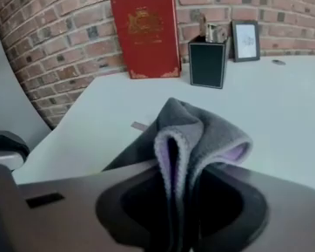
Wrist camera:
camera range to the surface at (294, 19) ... 23.8cm
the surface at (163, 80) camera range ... 38.3cm
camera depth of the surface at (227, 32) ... 34.6cm
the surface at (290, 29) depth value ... 27.4cm
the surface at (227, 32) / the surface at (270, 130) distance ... 38.6cm
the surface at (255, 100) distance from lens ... 24.5cm
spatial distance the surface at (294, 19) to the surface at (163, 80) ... 64.4cm
